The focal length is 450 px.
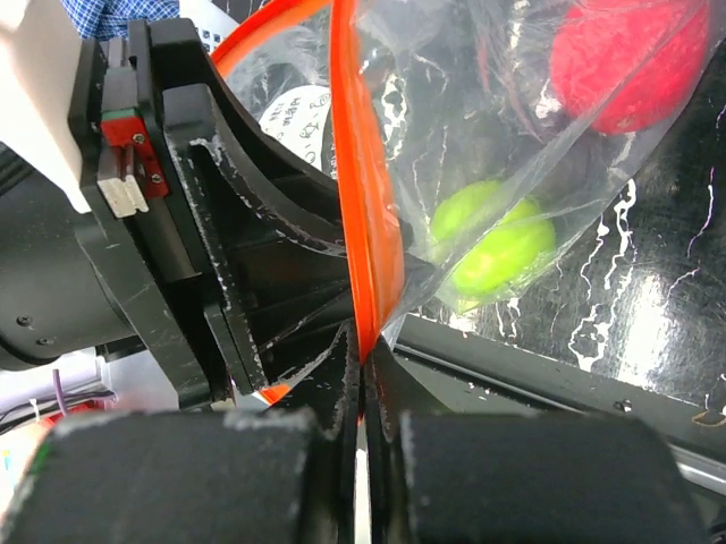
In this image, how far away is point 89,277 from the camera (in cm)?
11.0

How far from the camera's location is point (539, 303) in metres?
0.333

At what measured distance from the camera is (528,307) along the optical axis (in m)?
0.338

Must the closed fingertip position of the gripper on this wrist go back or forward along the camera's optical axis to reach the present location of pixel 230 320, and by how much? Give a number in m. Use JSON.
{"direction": "back", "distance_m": 0.026}

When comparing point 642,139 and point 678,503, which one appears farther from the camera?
point 642,139

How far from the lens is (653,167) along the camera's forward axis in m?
0.275

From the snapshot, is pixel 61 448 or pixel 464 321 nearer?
pixel 61 448

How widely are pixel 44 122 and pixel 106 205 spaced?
1.7 cm

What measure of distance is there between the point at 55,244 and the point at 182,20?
7.0cm

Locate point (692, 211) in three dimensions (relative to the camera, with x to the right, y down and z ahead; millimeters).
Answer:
(199, -40, 268)

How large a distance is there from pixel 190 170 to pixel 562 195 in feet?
0.882

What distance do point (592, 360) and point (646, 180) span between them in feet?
0.423

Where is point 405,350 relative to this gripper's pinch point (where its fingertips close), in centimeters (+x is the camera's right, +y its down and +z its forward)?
(3.7, 5.0, 26.7)

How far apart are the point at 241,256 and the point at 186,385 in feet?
0.145

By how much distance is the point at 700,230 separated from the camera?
268mm

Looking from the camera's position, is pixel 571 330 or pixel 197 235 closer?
pixel 197 235

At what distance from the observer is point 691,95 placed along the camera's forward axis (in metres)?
0.258

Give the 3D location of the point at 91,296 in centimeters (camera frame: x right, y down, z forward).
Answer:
(-7.1, 0.5, 11.3)

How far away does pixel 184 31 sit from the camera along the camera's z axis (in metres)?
0.120

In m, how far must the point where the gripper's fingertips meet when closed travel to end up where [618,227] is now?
0.228

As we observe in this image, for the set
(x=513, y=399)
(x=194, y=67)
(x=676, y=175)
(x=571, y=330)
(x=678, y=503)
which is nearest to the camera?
(x=678, y=503)

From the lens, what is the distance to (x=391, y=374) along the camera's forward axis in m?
0.099

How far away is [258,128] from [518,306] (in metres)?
0.259

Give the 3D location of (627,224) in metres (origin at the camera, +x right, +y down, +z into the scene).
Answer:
(0.171, -0.034, 0.290)

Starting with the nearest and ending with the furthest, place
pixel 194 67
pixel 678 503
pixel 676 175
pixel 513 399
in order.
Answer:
pixel 678 503
pixel 194 67
pixel 676 175
pixel 513 399

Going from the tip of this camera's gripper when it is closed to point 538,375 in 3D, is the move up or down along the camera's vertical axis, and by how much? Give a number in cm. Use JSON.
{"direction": "down", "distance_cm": 5.9}

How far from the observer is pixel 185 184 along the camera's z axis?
94 millimetres
